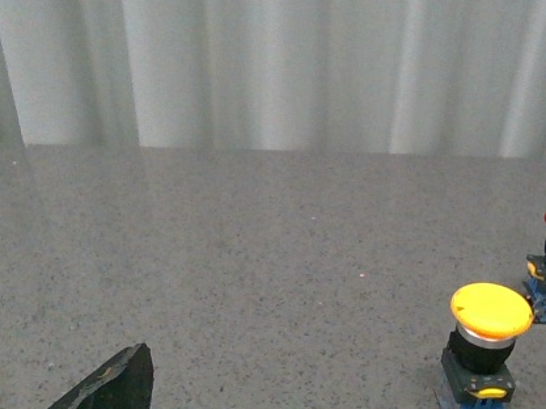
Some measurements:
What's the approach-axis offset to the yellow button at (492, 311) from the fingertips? Still 12.4 cm.
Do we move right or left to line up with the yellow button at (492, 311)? Right!
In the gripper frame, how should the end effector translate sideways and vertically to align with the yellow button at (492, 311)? Move the gripper 7.9 cm right and 8.3 cm down.
